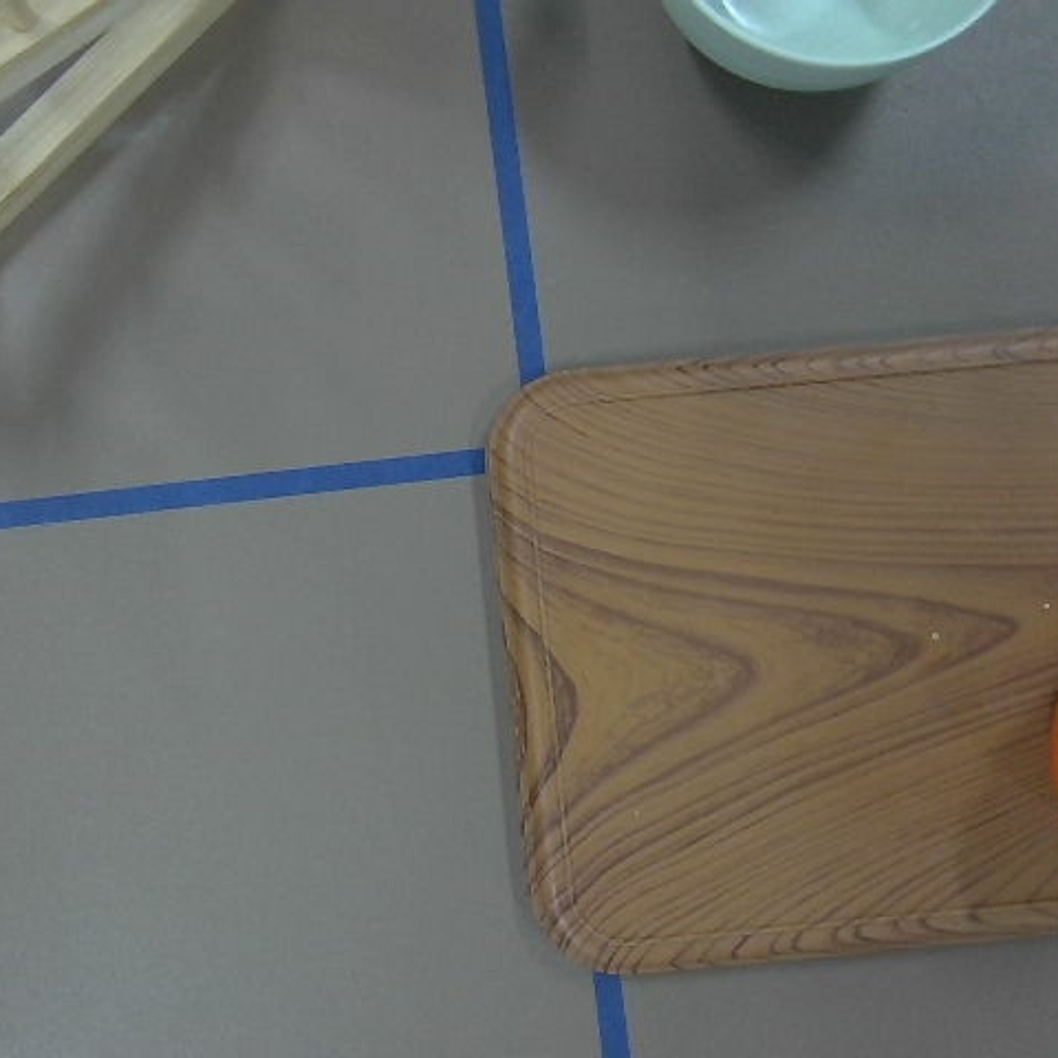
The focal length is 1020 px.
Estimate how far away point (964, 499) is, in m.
0.371
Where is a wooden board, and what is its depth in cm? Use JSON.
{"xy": [807, 585], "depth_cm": 37.0}
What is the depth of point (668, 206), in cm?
39.6
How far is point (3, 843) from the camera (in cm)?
38.0
